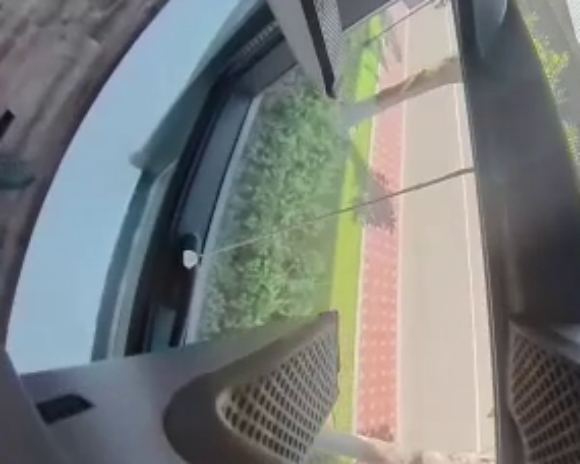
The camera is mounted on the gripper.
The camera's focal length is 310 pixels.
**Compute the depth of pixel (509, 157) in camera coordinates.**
Pixel (509, 157) sits about 10.1 centimeters away.

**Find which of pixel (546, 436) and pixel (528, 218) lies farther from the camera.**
Pixel (528, 218) lies farther out.

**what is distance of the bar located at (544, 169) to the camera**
It's 9.0 centimeters away.

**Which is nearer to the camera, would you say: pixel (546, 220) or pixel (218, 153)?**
Pixel (546, 220) is in front.

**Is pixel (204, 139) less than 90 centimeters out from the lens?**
Yes

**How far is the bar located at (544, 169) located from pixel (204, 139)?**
~56.7 centimeters

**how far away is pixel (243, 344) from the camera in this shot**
Approximately 9.1 centimeters.

